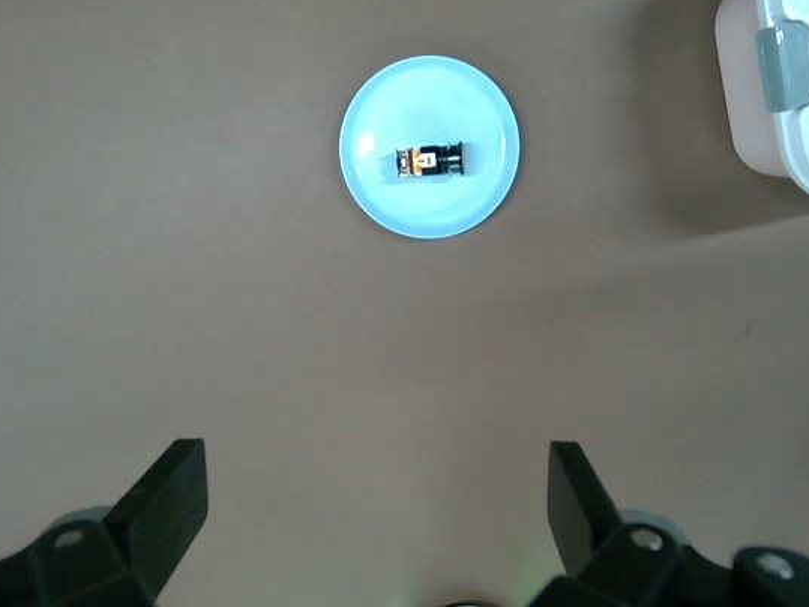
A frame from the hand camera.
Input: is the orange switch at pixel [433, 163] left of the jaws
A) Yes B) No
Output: B
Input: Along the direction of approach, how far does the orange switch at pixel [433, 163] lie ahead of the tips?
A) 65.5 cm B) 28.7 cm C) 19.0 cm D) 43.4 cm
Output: D
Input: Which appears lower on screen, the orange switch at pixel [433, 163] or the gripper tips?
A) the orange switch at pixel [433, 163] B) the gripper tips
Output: B
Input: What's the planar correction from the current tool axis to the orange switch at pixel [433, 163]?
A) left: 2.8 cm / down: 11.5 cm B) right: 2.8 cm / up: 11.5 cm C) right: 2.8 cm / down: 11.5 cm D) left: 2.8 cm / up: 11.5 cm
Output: B
